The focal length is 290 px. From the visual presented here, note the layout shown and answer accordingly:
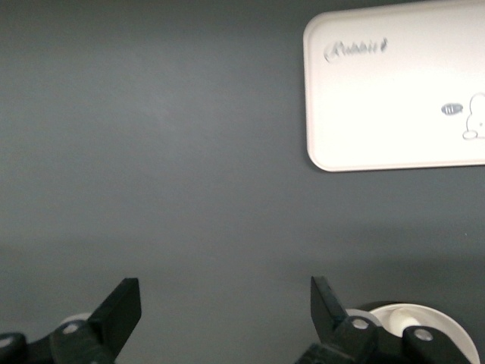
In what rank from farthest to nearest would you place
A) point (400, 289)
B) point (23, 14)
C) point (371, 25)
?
point (23, 14)
point (400, 289)
point (371, 25)

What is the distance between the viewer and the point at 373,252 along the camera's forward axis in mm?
443

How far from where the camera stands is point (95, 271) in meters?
0.507

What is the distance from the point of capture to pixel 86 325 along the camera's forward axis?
0.110m

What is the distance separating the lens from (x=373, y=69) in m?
0.416

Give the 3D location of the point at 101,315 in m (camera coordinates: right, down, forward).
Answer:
(-0.057, 0.052, 0.116)

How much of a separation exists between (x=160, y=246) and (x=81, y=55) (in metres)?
0.334

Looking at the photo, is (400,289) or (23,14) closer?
(400,289)

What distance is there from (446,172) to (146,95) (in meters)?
0.464

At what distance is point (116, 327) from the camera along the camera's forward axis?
0.123m

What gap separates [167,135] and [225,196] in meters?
0.134

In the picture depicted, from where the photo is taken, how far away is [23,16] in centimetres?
47.7

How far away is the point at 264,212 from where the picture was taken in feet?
1.503

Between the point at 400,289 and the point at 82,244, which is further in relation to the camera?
the point at 82,244

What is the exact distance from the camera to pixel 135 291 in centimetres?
14.7

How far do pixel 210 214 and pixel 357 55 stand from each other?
32.1cm

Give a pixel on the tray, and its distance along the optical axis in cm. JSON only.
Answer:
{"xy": [402, 83], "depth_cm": 41.3}

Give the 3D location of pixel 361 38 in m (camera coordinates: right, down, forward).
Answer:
(0.166, -0.208, 0.413)
